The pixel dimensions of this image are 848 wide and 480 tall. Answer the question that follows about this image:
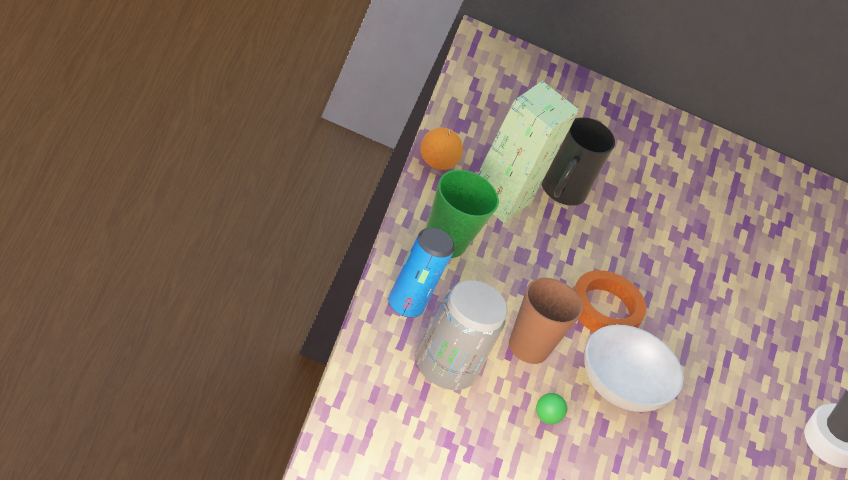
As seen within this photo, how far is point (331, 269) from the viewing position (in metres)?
5.326

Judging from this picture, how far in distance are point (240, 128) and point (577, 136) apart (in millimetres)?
1260

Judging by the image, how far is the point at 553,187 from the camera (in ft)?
14.315

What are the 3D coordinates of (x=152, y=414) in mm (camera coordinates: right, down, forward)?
(-451, 290, 4949)

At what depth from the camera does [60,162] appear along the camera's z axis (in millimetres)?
5281

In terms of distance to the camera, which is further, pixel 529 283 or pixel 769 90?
pixel 769 90

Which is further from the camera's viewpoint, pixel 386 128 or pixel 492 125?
pixel 386 128

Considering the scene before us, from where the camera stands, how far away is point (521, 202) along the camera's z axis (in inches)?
169.47

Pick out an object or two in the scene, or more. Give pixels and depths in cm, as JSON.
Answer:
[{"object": "bowl", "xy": [632, 368], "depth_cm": 417.7}, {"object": "cup", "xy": [462, 207], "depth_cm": 423.1}]

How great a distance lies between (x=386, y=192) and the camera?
15.991ft

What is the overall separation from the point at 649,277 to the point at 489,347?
427 millimetres

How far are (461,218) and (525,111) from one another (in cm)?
18.1

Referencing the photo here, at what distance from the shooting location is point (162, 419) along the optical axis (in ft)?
16.238

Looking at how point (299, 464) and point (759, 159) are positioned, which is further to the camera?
point (759, 159)

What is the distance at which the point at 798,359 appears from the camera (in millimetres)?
4314

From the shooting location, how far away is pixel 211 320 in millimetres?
5141

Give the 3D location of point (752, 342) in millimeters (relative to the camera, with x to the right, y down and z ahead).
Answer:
(475, 148, 4306)

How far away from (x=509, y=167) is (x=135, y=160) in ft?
4.177
